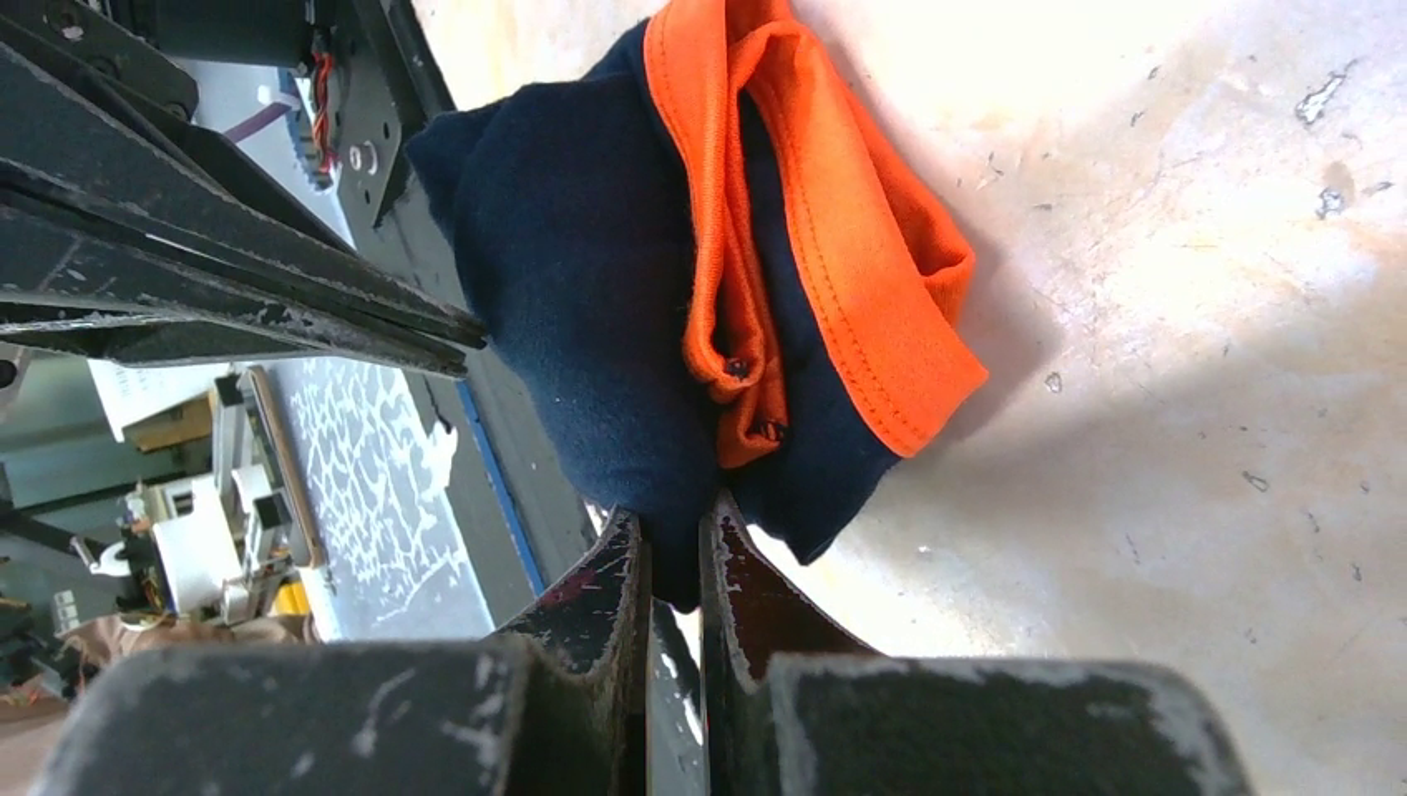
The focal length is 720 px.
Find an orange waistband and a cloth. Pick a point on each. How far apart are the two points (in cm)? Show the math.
Orange waistband: pixel (881, 249), depth: about 11.1 cm
Cloth: pixel (715, 257), depth: about 12.5 cm
Difference across the image: about 2.6 cm
Depth difference = 12.5 - 11.1 = 1.4 cm
Straight-line distance = sqrt(difference across the image^2 + depth difference^2) = sqrt(2.6^2 + 1.4^2) = 3.0 cm
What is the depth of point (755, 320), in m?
0.129
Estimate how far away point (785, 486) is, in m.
0.134
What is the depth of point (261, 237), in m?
0.104
